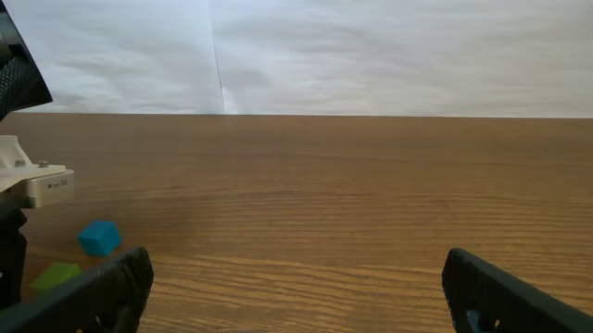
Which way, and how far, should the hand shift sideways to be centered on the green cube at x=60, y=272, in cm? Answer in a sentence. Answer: To line the gripper up with the green cube at x=60, y=272, it needs to move 21.7 centimeters left.
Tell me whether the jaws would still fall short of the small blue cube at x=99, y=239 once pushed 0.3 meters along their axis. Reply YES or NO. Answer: NO
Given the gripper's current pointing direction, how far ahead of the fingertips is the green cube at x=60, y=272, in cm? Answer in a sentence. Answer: Along where the gripper points, the separation between its tips and the green cube at x=60, y=272 is 12.0 centimeters.
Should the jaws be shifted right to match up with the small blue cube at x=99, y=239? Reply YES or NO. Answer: NO
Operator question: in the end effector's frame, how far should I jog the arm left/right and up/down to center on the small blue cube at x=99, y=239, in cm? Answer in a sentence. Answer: It's 21.1 centimeters left and 14.2 centimeters down in the gripper's frame.
